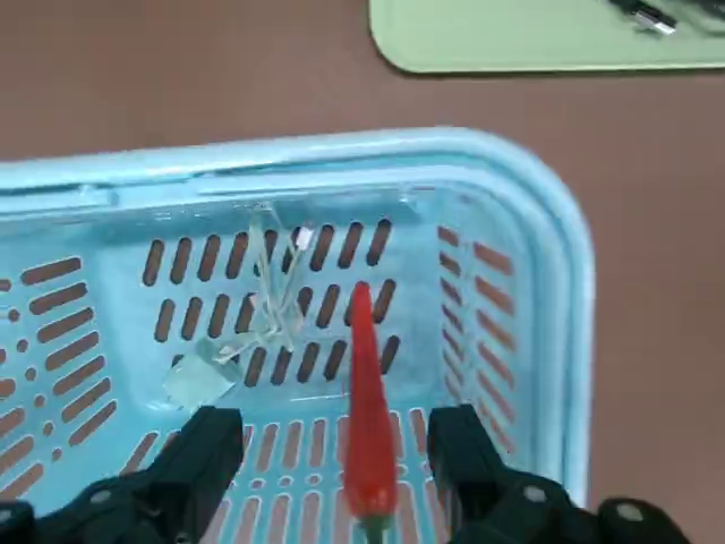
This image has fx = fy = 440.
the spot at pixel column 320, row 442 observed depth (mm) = 324
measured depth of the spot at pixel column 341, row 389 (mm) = 367
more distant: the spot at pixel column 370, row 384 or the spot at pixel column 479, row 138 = spot at pixel column 370, row 384
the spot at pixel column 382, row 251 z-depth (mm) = 340
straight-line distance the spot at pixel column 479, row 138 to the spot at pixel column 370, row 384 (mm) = 186
